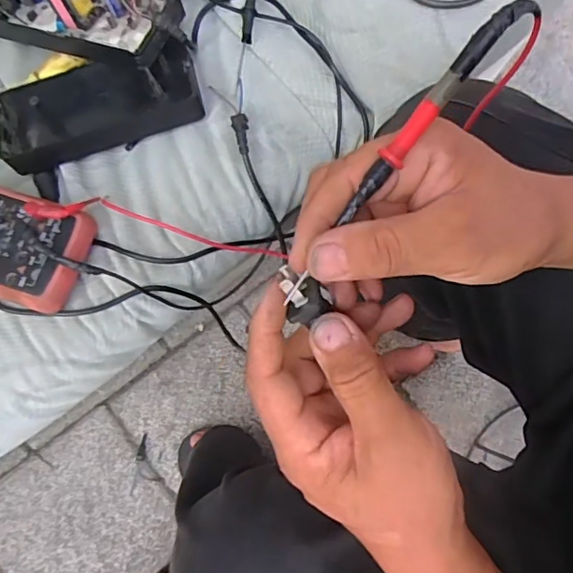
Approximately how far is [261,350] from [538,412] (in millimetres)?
293

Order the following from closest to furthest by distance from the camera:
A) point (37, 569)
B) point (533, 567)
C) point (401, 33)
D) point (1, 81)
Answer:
point (533, 567) < point (401, 33) < point (1, 81) < point (37, 569)

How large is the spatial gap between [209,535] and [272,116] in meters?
0.33

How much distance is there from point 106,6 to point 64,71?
69 millimetres

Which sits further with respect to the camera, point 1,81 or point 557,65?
point 557,65

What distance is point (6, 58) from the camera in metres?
0.52

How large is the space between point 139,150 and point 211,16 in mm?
138

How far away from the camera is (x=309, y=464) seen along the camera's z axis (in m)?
0.26

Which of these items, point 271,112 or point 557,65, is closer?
point 271,112

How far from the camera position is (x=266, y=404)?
26.9 cm

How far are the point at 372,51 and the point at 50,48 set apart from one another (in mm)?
283

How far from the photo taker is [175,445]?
81.2 cm

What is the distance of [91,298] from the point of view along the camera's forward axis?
461 millimetres

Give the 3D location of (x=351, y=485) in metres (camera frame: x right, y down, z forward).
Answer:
(0.031, 0.094, 0.253)

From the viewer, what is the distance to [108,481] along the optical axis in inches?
31.54

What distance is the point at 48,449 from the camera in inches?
31.85

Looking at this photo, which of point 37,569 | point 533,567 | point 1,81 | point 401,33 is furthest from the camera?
point 37,569

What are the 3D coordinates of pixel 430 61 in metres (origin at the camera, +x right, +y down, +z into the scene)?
(0.123, -0.191, 0.460)

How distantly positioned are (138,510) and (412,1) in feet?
2.41

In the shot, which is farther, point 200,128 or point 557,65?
point 557,65

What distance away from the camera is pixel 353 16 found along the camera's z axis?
46.6 centimetres

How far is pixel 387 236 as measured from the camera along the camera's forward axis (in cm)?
24.1

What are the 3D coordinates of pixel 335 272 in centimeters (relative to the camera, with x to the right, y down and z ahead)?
(2.3, -0.6, 25.3)
